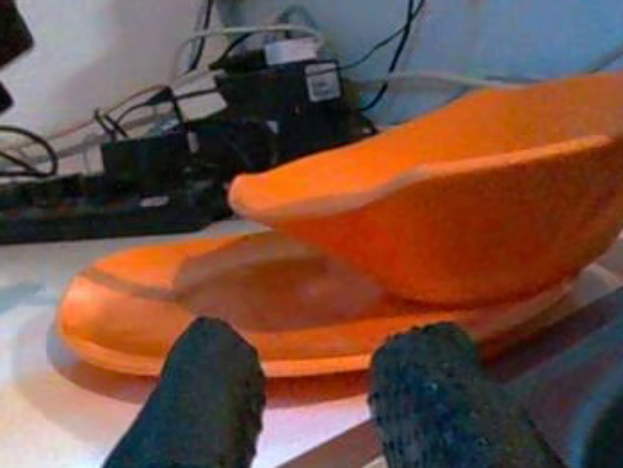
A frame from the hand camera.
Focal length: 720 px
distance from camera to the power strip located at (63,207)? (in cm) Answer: approximately 60.8 centimeters
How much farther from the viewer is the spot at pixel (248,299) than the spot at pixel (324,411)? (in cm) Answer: approximately 12.3 centimeters
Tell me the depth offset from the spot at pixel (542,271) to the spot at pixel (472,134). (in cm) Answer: approximately 11.9 centimeters
